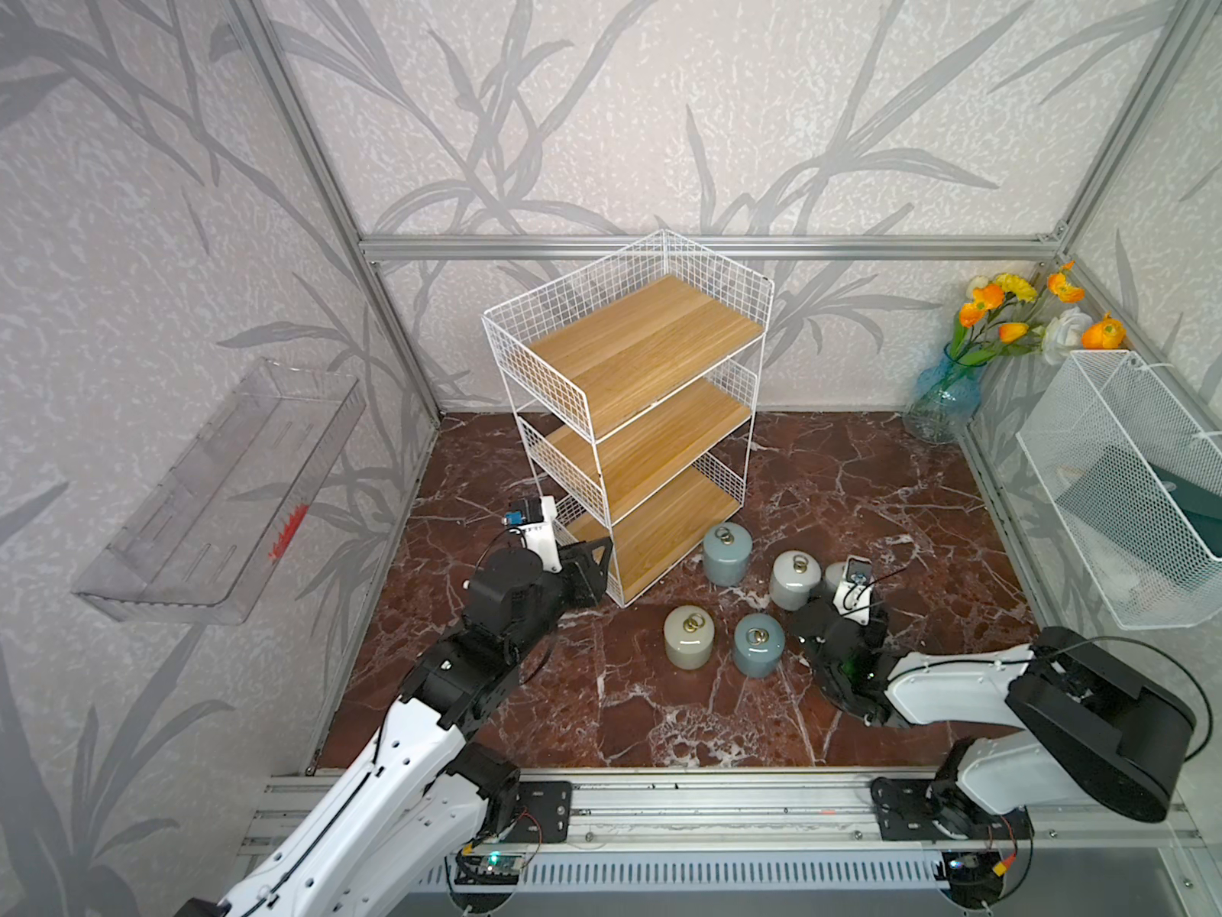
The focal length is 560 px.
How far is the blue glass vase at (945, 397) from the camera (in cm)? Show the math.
Opposite edges: (923, 441), (967, 353)
Real span: about 19.9 cm
Span in pixels = sqrt((967 - 923)^2 + (441 - 353)^2) = 98 px
Depth = focal length * real span / span in pixels = 560 * 19.9 / 98 = 113.7 cm
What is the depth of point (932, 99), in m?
0.82
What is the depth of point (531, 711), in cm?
83.6
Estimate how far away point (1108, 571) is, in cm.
75.0
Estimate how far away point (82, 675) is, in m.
0.54
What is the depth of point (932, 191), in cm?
91.8
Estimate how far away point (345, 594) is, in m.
0.96
